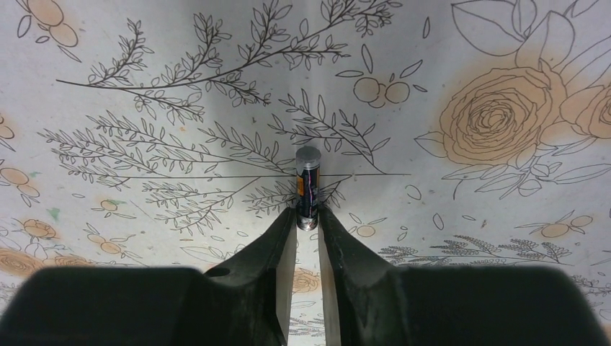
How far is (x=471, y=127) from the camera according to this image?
0.114 meters

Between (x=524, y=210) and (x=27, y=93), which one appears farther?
(x=524, y=210)

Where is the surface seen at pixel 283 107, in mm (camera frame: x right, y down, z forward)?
(-9, -25, 114)

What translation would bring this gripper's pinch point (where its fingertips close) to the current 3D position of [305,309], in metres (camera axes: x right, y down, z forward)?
(-0.002, 0.077, 0.073)

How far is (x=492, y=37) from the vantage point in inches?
3.66

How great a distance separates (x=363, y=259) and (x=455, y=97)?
65 mm

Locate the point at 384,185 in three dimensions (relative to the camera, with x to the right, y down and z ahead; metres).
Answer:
(0.033, 0.004, 0.137)

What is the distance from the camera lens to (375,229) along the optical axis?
0.514 ft

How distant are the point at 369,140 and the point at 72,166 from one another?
13.4 cm

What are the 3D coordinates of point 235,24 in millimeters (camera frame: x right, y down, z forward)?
(-23, -47, 96)

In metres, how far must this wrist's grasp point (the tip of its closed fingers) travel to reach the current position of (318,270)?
0.053

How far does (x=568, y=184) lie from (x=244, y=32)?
14.1cm

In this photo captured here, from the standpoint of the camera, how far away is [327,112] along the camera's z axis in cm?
11.4

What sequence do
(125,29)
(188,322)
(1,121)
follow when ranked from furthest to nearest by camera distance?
1. (1,121)
2. (125,29)
3. (188,322)

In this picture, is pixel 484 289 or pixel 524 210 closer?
pixel 484 289

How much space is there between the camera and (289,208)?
0.142m

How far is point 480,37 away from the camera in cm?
9.3

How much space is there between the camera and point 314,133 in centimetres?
12.1

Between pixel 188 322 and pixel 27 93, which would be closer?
pixel 188 322

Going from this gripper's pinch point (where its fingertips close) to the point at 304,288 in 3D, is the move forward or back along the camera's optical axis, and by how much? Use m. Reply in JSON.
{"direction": "forward", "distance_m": 0.053}

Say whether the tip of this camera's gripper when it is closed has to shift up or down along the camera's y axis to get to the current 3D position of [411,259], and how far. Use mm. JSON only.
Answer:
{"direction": "down", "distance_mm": 28}

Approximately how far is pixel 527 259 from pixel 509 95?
10.5 cm

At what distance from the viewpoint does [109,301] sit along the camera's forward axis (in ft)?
0.105

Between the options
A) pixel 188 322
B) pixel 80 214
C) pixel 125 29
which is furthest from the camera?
pixel 80 214

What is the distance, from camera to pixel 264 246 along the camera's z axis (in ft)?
0.312

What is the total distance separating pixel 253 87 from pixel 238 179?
0.046 meters

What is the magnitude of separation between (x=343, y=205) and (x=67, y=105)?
12.1 cm
